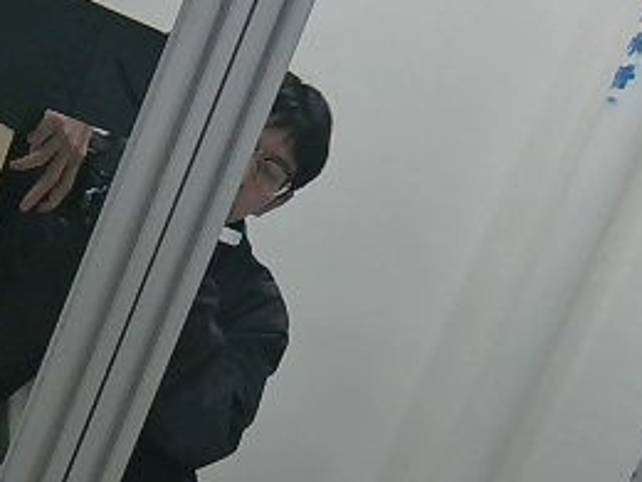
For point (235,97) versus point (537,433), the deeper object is point (537,433).
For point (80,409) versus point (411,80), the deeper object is point (411,80).
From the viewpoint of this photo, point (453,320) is 2.9 meters away.
